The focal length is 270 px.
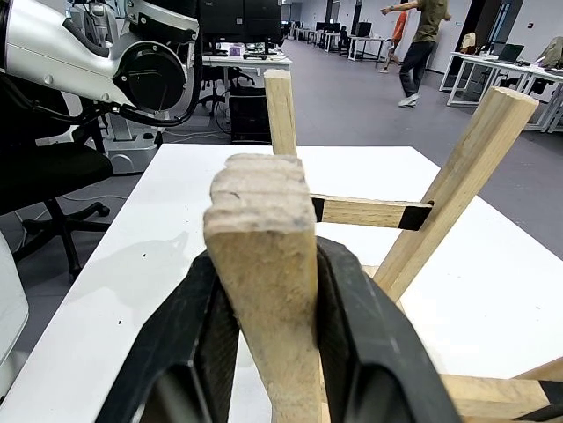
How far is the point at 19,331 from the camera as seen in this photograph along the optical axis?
246 millimetres

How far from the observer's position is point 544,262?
39.7 centimetres

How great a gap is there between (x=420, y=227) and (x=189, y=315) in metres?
0.189

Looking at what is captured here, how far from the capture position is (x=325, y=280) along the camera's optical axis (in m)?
0.070

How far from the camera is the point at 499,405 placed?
0.140 m

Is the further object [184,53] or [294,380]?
[184,53]

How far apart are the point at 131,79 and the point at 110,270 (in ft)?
0.762

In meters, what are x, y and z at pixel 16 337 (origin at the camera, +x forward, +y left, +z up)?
(0.239, 0.239, -0.099)

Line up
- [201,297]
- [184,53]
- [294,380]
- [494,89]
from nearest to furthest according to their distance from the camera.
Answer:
1. [201,297]
2. [294,380]
3. [494,89]
4. [184,53]

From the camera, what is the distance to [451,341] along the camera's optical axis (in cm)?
29.2

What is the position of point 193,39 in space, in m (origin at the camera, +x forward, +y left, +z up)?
(0.276, 0.087, 0.194)

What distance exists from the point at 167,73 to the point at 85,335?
0.284 metres

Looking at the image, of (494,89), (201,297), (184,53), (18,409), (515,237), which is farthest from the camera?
(515,237)

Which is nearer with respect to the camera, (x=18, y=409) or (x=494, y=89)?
(x=494, y=89)

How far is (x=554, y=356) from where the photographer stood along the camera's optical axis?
279 millimetres

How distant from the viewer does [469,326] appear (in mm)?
308

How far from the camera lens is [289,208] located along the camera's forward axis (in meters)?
0.060

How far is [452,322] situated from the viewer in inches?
12.23

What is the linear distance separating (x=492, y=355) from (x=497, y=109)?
0.865ft

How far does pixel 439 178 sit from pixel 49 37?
1.171 ft

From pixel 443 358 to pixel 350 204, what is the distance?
215 mm

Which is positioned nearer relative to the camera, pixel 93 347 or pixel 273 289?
pixel 273 289

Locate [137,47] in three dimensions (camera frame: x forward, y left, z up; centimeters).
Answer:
(26.0, 13.7, 17.6)
